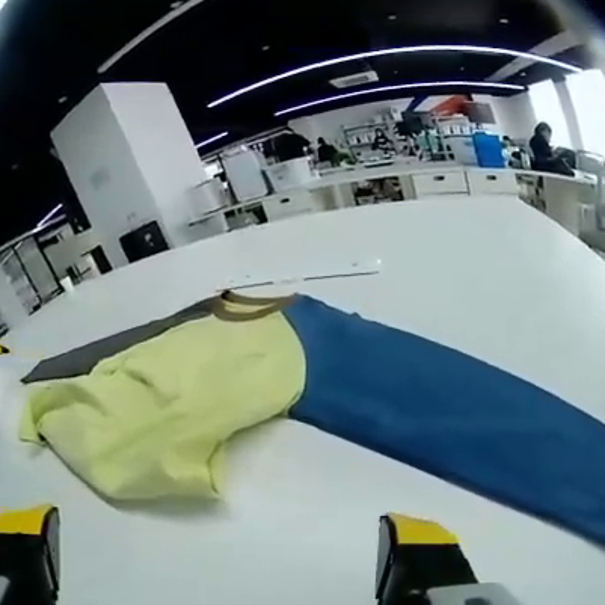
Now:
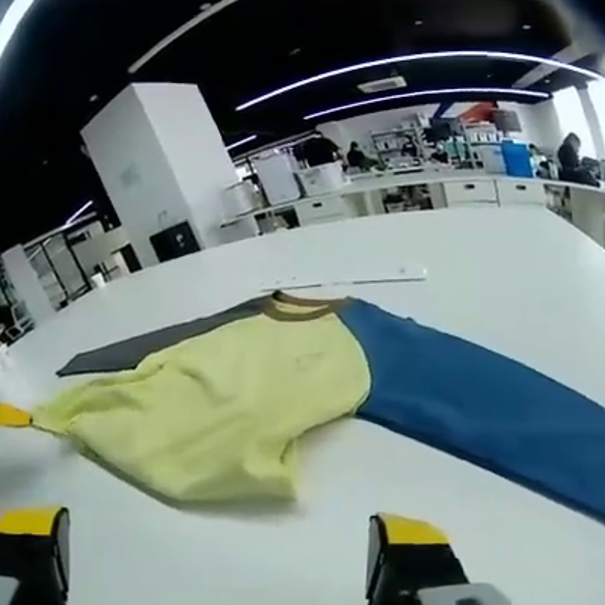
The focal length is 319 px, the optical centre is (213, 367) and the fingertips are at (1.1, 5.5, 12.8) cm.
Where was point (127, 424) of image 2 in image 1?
[79, 426]
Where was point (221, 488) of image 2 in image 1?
[147, 488]
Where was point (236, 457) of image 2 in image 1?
[157, 459]
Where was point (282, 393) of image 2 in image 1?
[220, 394]
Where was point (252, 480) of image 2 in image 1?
[171, 481]
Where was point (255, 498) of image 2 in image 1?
[177, 498]
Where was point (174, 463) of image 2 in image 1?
[115, 463]
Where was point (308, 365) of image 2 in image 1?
[247, 365]
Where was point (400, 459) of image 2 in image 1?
[329, 460]
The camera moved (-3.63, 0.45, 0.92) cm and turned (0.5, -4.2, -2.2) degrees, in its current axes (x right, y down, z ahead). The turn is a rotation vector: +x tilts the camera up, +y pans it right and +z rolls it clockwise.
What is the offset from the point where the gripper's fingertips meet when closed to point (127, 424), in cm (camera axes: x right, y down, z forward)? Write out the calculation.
In image 1: (79, 426)
Lens distortion: too large to triangulate
Estimated depth ≈ 31.2 cm
Right of the camera ≈ -8.8 cm
Down from the camera ≈ 5.9 cm
From the fingertips = (right, down, depth) - fingertips = (-8.8, 5.9, 31.2) - (1.1, 5.5, 12.8) = (-9.9, 0.4, 18.4) cm
Between the fingers? no
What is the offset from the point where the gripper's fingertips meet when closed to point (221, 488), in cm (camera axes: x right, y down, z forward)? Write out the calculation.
In image 1: (147, 488)
Lens distortion: too large to triangulate
Estimated depth ≈ 20.1 cm
Right of the camera ≈ 0.5 cm
Down from the camera ≈ 8.0 cm
From the fingertips = (right, down, depth) - fingertips = (0.5, 8.0, 20.1) - (1.1, 5.5, 12.8) = (-0.6, 2.5, 7.3) cm
Between the fingers? no
